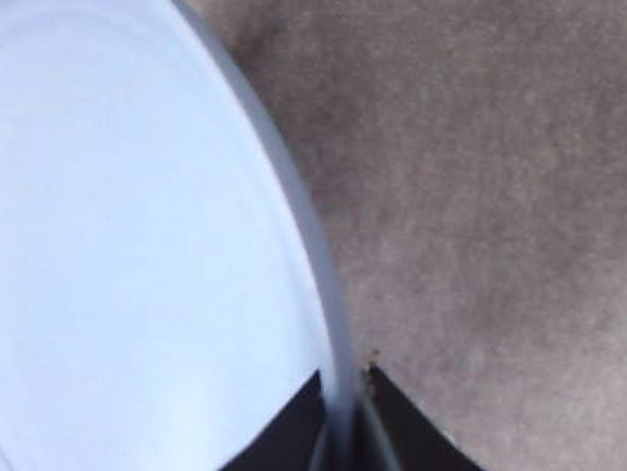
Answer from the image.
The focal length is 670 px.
Q: Is the distance from the camera to point (306, 348) greater than the distance to point (109, 70)?
A: no
Q: Depth to point (333, 161), please. (Unit: inches) Answer in a sentence.
A: From where the picture was taken, point (333, 161) is about 11.1 inches away.
Q: Need the farther of point (222, 192) and the plate located at (100, 242) from the camera. Answer in a sentence.
A: In this photo, of point (222, 192) and the plate located at (100, 242), the more distant one is the plate located at (100, 242).
